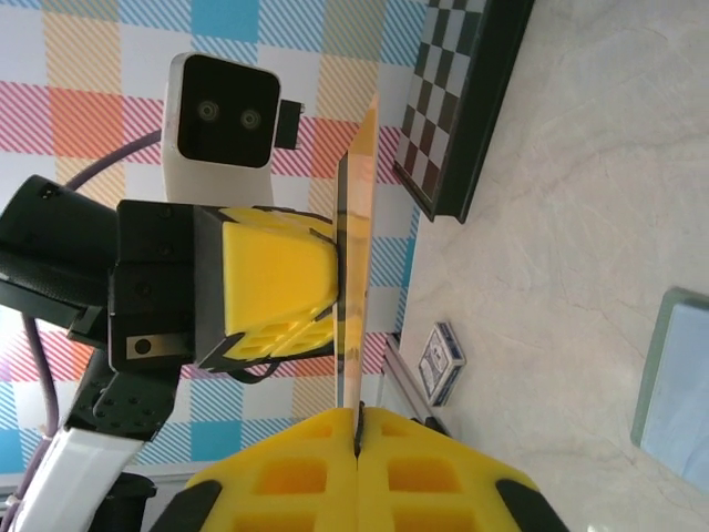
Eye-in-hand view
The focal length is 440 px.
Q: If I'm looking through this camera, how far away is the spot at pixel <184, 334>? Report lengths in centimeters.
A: 18 centimeters
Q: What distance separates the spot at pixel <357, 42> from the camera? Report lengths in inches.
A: 24 inches
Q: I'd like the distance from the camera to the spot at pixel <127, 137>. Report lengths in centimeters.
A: 59 centimeters
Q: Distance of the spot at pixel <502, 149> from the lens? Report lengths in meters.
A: 0.45 meters
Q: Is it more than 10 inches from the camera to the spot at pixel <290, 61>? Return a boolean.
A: True
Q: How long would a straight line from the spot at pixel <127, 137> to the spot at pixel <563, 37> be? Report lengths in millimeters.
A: 533 millimeters
